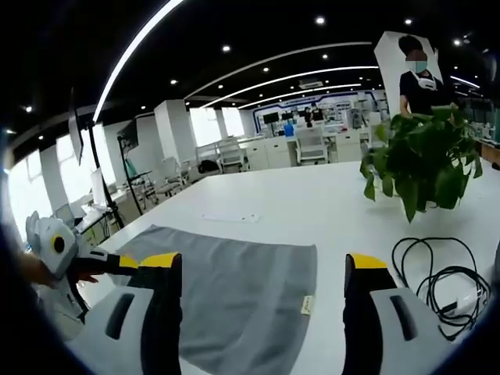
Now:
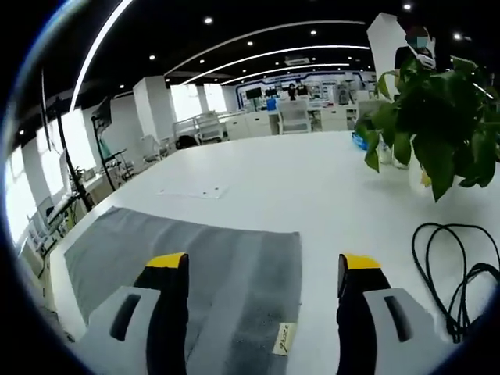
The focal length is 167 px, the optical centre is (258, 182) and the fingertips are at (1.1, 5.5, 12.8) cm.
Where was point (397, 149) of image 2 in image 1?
[384, 186]
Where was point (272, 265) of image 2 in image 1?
[297, 268]
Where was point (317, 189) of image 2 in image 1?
[329, 215]
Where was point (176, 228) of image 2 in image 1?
[227, 244]
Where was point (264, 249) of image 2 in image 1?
[292, 257]
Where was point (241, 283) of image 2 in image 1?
[278, 278]
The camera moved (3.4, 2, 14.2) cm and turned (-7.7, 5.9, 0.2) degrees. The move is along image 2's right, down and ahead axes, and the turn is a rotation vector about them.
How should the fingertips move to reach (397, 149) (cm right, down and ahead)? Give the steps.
In image 1: (384, 186)
Lens distortion: too large to triangulate
Depth by eye: about 20.6 cm
Right of the camera: about 23.7 cm
Down from the camera: about -5.7 cm
Offset = (right, down, depth) - fingertips = (23.7, -5.7, 20.6) - (1.1, 5.5, 12.8) = (22.6, -11.2, 7.8) cm
Between the fingers? no
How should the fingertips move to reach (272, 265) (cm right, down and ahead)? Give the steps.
In image 1: (297, 268)
Lens distortion: too large to triangulate
Depth by eye: about 20.9 cm
Right of the camera: about 1.9 cm
Down from the camera: about 11.3 cm
Offset = (right, down, depth) - fingertips = (1.9, 11.3, 20.9) - (1.1, 5.5, 12.8) = (0.8, 5.8, 8.1) cm
Between the fingers? no
